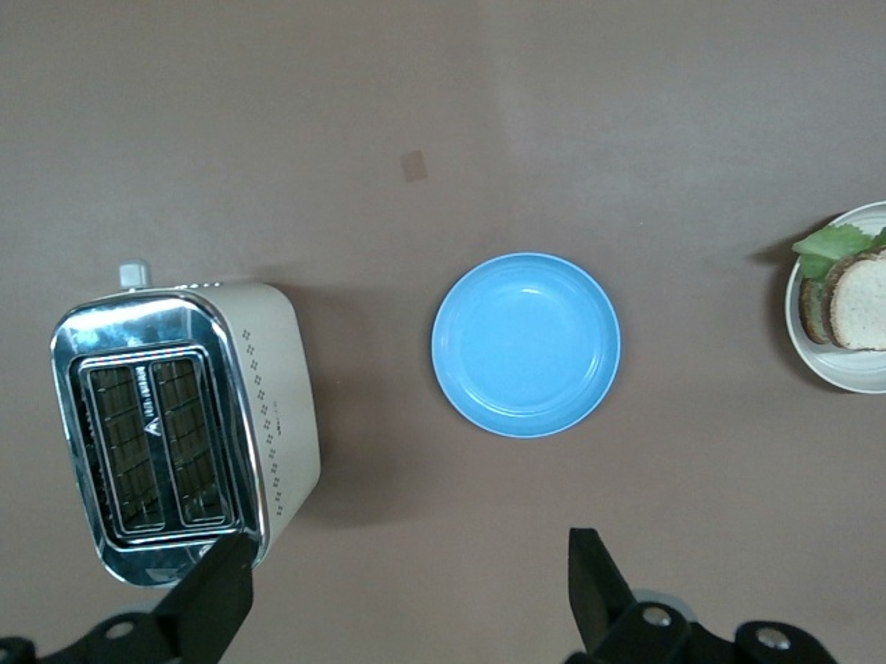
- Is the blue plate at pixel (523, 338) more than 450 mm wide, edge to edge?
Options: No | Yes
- No
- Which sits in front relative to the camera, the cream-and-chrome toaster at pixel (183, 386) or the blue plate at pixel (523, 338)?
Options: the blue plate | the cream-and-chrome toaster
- the cream-and-chrome toaster
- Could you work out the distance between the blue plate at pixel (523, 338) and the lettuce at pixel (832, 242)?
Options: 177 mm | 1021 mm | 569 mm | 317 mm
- 317 mm
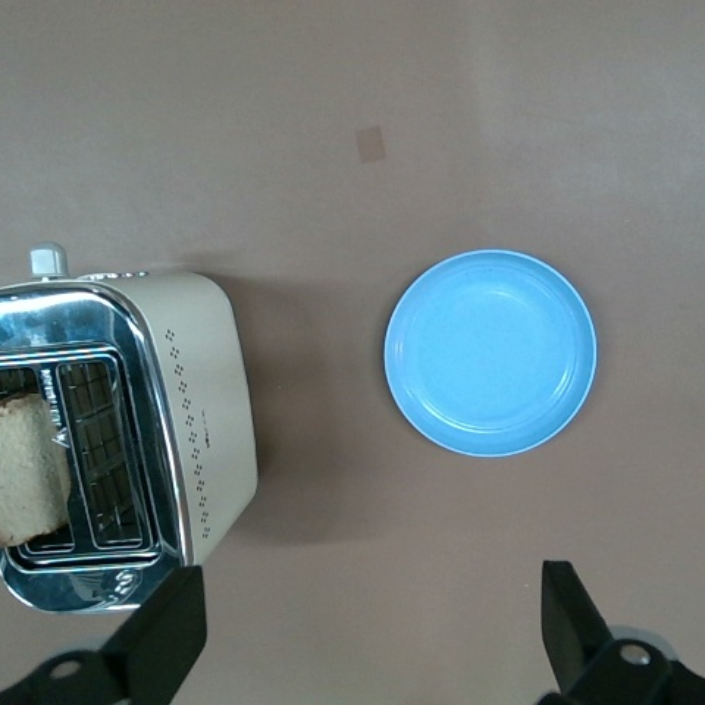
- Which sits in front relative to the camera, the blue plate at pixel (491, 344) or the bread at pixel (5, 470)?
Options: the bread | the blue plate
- the bread
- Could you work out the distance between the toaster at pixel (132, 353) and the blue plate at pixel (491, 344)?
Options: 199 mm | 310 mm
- 310 mm
